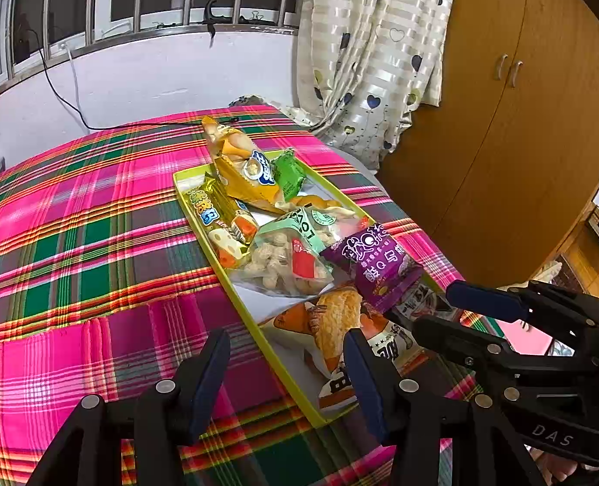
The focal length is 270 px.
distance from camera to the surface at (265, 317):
0.199 m
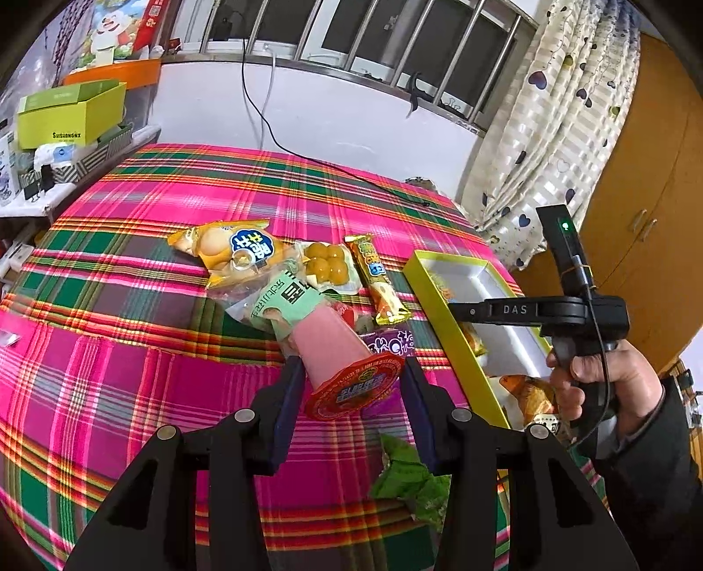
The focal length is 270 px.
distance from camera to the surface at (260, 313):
0.171 m
